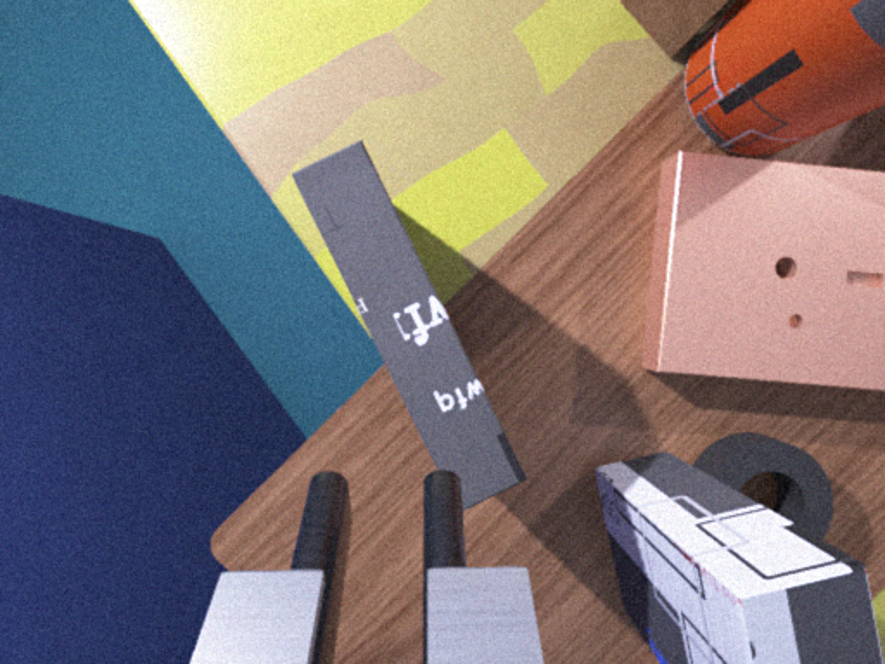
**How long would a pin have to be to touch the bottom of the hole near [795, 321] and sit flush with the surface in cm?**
0.4

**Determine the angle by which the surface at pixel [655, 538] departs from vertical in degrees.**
0

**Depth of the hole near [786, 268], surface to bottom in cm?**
1.1

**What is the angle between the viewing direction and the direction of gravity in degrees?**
3

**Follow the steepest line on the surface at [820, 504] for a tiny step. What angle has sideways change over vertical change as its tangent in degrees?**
90

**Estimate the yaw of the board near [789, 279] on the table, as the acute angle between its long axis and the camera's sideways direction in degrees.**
5

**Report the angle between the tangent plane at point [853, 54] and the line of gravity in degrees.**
0

